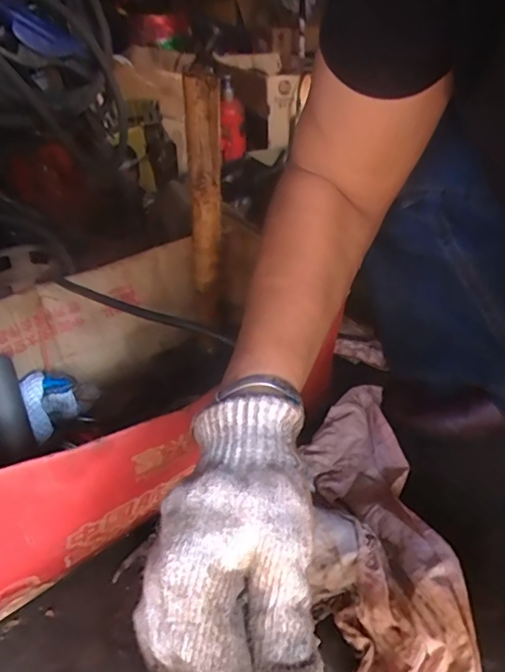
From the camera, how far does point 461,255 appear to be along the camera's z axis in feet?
1.31

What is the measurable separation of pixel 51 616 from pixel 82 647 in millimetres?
40

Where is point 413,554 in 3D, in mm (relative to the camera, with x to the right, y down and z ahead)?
(122, 166, 401)

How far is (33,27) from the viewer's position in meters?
0.68

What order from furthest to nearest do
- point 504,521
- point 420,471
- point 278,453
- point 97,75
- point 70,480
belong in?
point 97,75 → point 420,471 → point 504,521 → point 70,480 → point 278,453

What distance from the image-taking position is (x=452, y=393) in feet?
1.80

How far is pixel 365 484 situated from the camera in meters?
0.50

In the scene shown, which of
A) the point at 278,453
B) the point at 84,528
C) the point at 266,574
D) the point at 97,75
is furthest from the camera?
the point at 97,75

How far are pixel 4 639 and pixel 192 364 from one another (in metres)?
0.29

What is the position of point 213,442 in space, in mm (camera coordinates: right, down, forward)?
(-19, 53, 265)

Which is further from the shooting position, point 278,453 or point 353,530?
point 353,530

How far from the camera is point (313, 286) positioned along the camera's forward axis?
1.049ft

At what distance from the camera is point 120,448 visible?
0.36 meters

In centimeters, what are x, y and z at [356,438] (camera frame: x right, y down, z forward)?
(10.6, 10.4, 53.9)

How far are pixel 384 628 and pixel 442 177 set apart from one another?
1.013ft

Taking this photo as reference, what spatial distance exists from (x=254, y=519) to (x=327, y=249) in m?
0.18

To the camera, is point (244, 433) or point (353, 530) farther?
point (353, 530)

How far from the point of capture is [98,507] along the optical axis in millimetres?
385

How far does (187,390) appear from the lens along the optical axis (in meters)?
0.54

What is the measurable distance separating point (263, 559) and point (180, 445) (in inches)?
7.27

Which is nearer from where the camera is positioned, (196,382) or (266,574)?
(266,574)

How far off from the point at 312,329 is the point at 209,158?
260 mm

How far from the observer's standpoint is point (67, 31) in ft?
2.35
